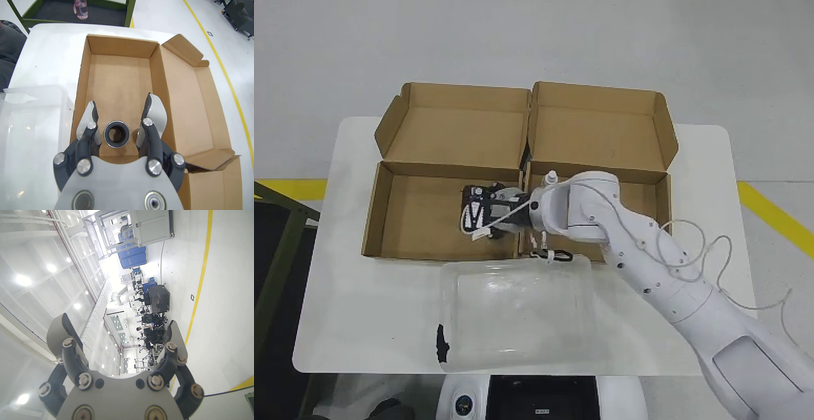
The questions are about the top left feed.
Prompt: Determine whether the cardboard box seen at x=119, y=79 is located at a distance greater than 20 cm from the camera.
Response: yes

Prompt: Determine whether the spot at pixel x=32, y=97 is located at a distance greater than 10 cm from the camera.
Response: yes

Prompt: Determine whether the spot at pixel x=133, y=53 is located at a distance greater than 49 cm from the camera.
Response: no

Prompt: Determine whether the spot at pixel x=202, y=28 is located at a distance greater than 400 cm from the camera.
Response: no

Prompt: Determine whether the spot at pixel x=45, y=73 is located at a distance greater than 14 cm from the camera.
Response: yes

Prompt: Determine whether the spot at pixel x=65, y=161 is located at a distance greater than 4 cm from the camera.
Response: yes

